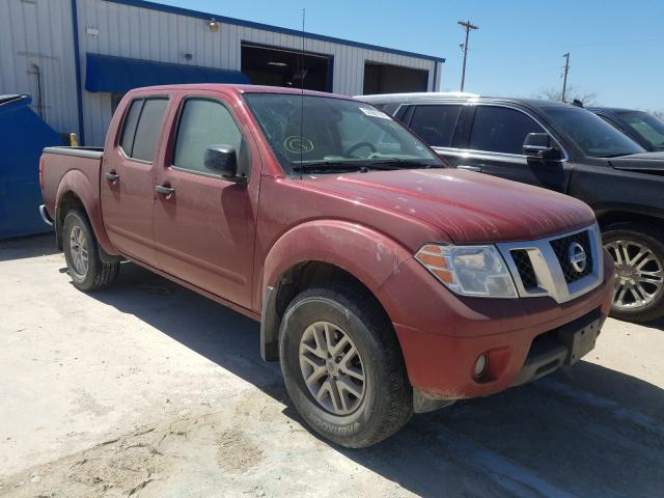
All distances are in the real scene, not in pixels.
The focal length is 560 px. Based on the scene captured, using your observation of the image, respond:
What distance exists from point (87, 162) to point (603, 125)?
200 inches

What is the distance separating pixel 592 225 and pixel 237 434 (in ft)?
7.46

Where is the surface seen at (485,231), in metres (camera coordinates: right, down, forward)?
(0.67, -0.08, 2.47)

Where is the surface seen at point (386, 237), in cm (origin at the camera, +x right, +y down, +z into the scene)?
(25, -5, 254)

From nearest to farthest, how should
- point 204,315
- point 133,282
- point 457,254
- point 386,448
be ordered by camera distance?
point 457,254 → point 386,448 → point 204,315 → point 133,282

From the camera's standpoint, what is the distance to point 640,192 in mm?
4676

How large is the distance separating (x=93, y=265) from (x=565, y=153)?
447cm

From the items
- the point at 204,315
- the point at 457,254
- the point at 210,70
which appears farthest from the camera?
the point at 210,70

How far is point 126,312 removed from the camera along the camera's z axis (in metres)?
4.84

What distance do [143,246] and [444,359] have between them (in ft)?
9.10

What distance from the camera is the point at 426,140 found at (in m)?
6.20

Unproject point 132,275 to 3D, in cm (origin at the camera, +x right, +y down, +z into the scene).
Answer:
(-214, 28, 601)

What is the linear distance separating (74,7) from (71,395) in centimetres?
1090

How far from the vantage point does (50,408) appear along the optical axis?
321 centimetres

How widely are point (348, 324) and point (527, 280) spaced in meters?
0.85

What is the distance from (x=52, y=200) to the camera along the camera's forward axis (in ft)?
18.3

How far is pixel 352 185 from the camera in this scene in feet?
9.78

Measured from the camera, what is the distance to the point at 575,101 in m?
8.58

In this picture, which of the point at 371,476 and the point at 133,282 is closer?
the point at 371,476

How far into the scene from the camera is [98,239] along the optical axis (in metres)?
4.89

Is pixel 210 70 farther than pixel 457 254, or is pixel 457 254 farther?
pixel 210 70

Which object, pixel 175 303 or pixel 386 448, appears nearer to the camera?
pixel 386 448

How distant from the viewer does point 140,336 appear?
4309 mm
